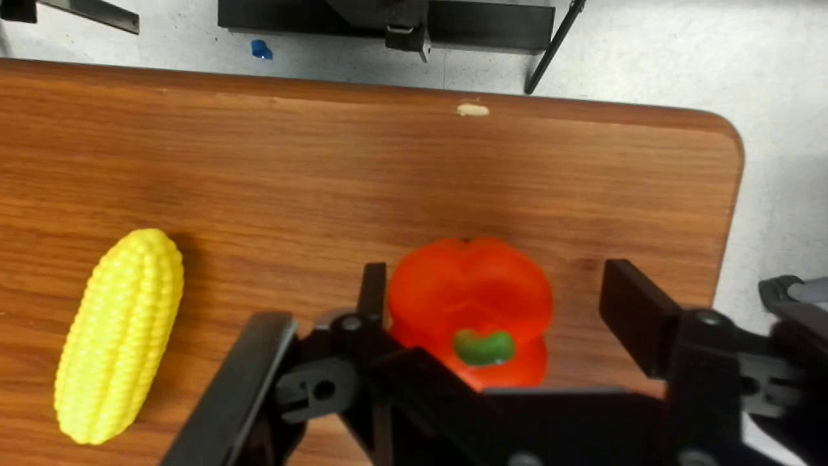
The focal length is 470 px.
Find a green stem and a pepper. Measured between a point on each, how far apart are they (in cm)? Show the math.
Green stem: at (484, 347), depth ≈ 12.8 cm
Pepper: at (472, 298), depth ≈ 13.7 cm
Difference in the image plane ≈ 1.3 cm
Depth difference = 13.7 - 12.8 = 0.9 cm
Distance = √(difference in the image plane² + depth difference²) = √(1.3² + 0.9²) = 1.6 cm
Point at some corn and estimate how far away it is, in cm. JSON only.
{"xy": [119, 337], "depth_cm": 17.4}
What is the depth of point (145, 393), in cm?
19.1
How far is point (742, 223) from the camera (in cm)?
92.6
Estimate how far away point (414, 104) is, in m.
0.177
